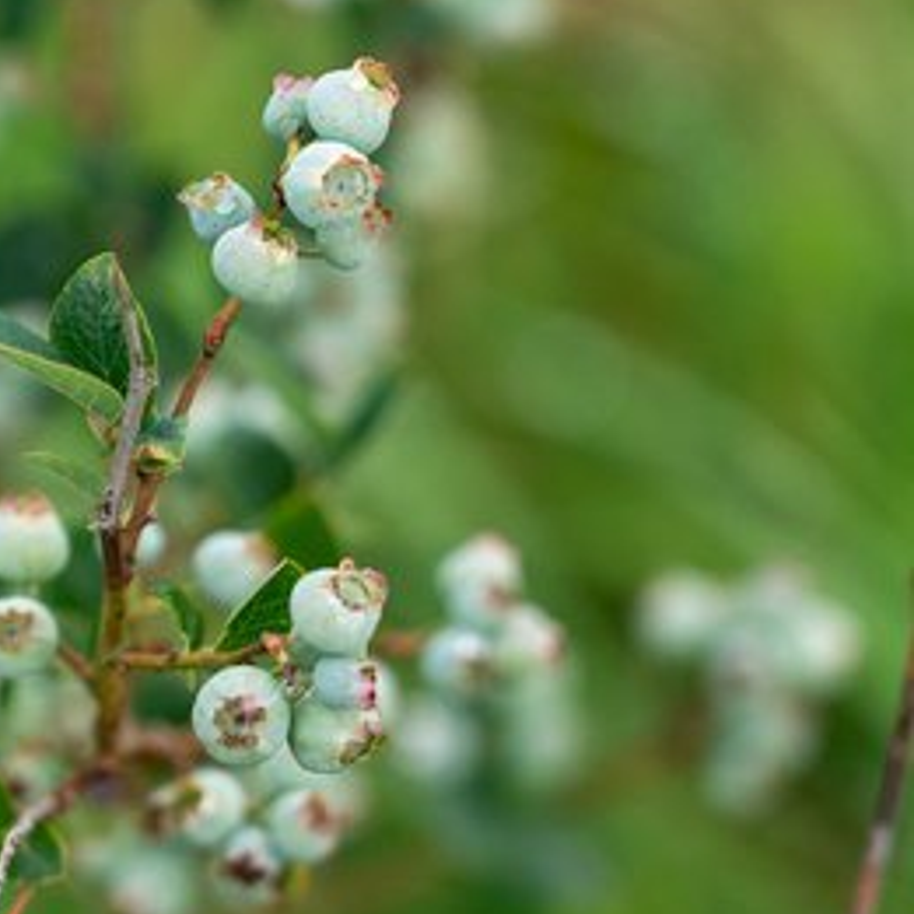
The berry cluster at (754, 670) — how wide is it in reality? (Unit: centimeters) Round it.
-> 2 cm
